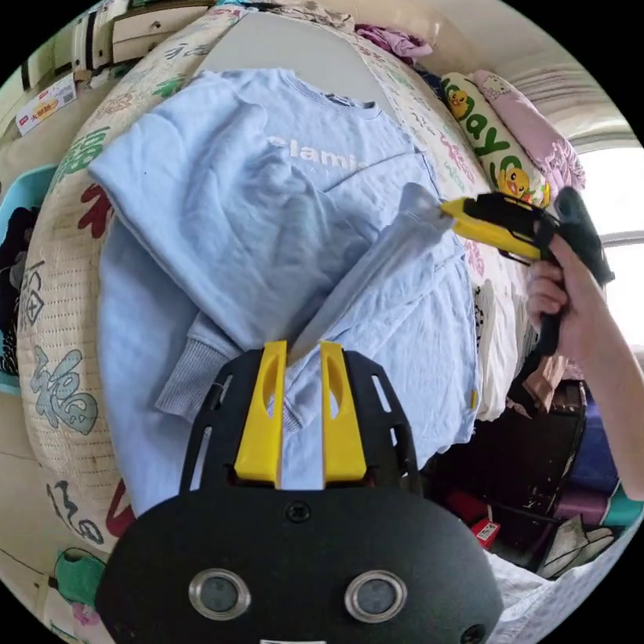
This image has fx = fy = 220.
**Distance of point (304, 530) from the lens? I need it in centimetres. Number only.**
3.7

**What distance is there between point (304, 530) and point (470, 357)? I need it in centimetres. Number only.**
46.9

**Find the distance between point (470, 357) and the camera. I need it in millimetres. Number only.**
391

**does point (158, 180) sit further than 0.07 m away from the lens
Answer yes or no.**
Yes

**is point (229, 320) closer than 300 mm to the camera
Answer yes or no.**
Yes

